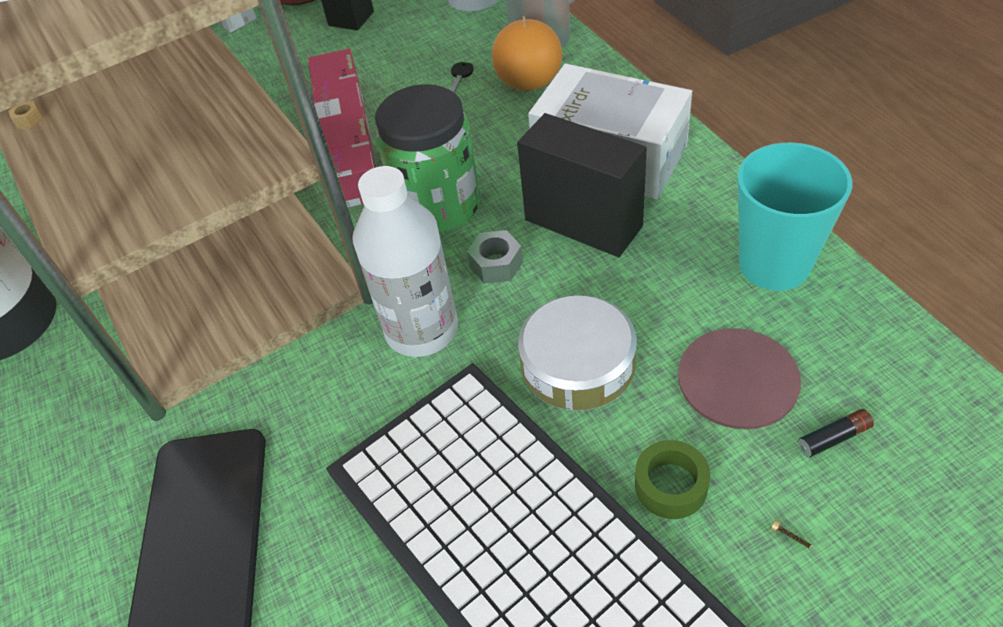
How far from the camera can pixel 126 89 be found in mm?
652

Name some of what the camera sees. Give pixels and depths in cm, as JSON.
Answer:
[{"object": "can", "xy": [577, 352], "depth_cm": 59.2}]

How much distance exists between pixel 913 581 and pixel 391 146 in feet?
1.55

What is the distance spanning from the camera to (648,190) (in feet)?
2.38

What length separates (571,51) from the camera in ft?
2.89

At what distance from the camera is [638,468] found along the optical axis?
21.61 inches

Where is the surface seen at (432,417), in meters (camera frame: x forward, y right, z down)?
(0.592, -0.049, 0.073)

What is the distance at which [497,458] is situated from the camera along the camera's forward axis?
56.6cm

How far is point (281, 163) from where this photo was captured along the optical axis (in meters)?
0.58

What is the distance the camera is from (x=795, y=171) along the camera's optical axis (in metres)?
0.64

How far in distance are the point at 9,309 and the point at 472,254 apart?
14.54 inches

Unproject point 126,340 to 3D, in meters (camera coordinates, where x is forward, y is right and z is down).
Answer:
(0.668, -0.298, 0.021)

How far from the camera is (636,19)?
89.25 inches

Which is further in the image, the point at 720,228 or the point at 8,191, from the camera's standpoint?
the point at 8,191

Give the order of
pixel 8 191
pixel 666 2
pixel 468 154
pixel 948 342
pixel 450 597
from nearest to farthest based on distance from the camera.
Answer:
pixel 450 597 → pixel 948 342 → pixel 468 154 → pixel 8 191 → pixel 666 2

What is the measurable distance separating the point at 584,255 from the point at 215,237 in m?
0.32

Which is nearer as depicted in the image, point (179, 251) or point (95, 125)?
point (95, 125)

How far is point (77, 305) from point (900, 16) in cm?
221.8
